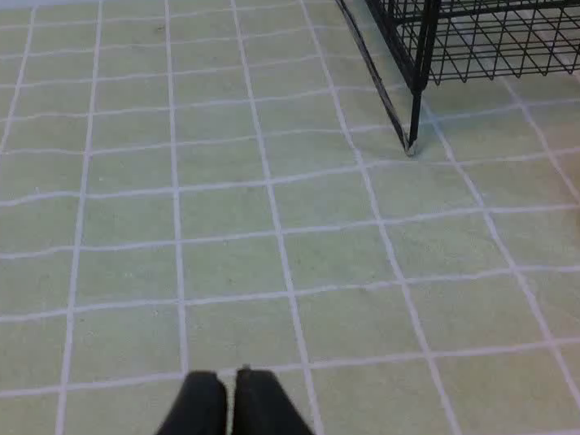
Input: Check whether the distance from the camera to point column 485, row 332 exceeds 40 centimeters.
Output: No
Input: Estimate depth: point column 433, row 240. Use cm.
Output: About 35.1 centimeters
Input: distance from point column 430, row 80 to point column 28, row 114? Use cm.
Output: About 24.3 centimeters
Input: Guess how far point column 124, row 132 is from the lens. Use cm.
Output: About 41.7 centimeters
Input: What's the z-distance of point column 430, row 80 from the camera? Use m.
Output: About 0.458 meters
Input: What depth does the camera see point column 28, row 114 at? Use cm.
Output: About 43.2 centimeters
